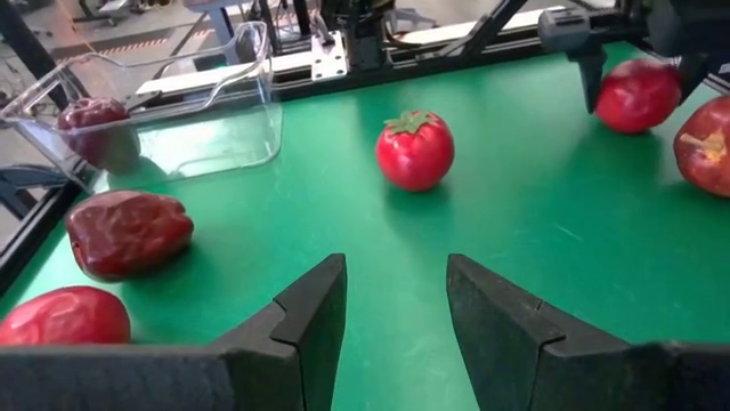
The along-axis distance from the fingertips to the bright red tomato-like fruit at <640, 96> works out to 24.2 cm.
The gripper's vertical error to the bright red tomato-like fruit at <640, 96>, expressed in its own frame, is 3.9 cm up.
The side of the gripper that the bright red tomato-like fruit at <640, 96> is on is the right.
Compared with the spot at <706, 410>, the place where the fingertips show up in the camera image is higher.
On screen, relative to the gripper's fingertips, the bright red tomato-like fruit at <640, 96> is higher.
